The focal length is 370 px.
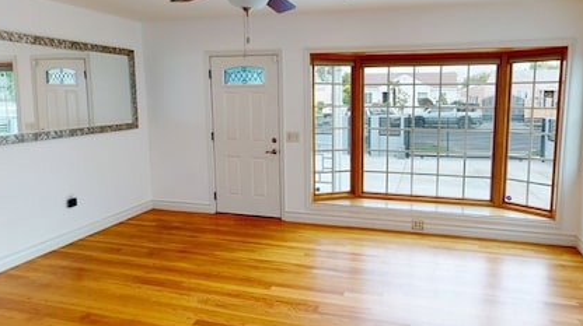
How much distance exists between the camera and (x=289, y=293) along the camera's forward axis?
9.64 ft

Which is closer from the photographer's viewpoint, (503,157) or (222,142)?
(503,157)

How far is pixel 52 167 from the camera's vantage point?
3.95 metres

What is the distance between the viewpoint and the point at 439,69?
3822mm

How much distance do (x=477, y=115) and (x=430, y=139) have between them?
56cm

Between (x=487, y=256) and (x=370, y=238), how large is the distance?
1.14 metres

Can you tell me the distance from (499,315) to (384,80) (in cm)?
261

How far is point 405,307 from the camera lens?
261 cm

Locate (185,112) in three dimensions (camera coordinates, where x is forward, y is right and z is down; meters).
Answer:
(4.78, -1.26, -0.64)

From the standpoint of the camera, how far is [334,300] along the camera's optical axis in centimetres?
278

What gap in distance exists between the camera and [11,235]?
367 cm

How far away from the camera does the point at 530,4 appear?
3097 mm

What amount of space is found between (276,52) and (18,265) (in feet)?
10.2

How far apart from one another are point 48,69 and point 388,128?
345 centimetres

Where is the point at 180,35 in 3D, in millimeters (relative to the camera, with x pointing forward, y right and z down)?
(4592, -1303, -1550)

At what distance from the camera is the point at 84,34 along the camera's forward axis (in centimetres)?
409

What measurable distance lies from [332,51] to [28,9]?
110 inches

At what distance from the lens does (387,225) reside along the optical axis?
4.08 m

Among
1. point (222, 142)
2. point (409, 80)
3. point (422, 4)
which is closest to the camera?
point (422, 4)

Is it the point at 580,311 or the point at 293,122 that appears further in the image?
the point at 293,122

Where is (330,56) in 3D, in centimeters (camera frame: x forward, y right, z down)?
(410, 46, -121)

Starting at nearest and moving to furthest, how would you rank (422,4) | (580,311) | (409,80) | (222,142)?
(580,311), (422,4), (409,80), (222,142)
